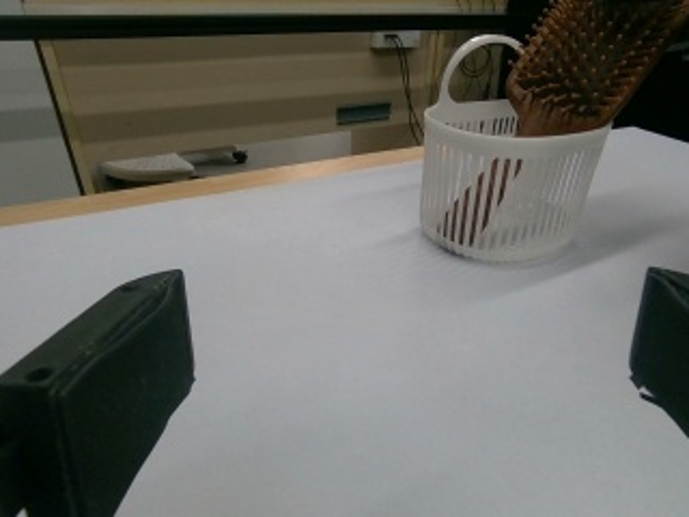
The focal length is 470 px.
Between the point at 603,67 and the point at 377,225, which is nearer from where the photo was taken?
the point at 603,67

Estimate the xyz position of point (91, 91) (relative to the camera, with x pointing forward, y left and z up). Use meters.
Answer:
(1.235, 0.659, 0.435)

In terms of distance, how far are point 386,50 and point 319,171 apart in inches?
46.07

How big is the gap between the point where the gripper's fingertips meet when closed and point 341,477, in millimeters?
112

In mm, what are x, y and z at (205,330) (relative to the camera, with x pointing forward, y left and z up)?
(268, 79, -41)

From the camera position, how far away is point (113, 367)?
69mm

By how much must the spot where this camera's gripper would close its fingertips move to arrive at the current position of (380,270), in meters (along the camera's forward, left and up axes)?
(0.212, -0.011, -0.001)

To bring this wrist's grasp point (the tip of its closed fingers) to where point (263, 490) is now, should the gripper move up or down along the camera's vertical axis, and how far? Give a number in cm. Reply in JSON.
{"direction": "down", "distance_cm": 8.4}

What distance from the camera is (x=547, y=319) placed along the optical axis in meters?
0.277

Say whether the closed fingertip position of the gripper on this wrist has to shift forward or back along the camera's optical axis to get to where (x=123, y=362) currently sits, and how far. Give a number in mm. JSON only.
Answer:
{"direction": "back", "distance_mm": 42}

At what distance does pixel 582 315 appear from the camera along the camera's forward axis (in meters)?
0.281

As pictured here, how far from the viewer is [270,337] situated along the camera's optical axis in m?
0.264

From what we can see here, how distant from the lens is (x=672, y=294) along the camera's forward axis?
77 mm

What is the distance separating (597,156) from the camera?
1.025 feet

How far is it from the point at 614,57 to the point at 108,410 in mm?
350

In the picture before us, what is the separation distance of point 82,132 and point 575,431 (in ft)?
4.622

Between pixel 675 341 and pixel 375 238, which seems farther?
pixel 375 238

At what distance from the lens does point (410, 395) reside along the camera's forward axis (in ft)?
0.743

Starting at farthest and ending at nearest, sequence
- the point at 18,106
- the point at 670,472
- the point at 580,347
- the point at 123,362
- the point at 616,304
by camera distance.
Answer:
the point at 18,106 > the point at 616,304 > the point at 580,347 > the point at 670,472 > the point at 123,362

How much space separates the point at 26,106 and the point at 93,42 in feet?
0.748

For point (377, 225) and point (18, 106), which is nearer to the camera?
point (377, 225)

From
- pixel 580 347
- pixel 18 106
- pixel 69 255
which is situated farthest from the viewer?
pixel 18 106

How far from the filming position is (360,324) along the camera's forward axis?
0.898 feet

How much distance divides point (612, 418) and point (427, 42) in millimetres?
1601

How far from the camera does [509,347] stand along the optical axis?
256 millimetres

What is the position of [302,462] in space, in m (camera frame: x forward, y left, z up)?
(0.195, 0.017, -0.085)

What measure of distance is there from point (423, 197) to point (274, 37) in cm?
120.8
